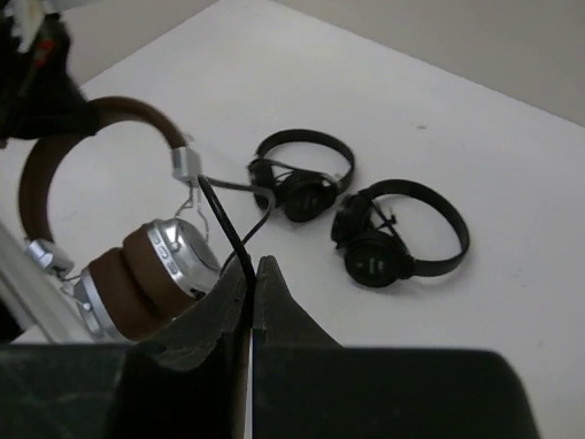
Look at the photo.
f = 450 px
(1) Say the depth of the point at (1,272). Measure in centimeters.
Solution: The point at (1,272) sits about 62.4 centimeters away.
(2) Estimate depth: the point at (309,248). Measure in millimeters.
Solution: Roughly 600 millimeters from the viewpoint.
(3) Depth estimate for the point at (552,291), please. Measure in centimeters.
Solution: Its depth is about 54.2 centimeters.
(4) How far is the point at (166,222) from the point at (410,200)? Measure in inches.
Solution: Around 15.5 inches, point to point.
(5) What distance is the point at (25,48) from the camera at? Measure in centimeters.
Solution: Its depth is about 27.6 centimeters.
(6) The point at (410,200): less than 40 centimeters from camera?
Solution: No
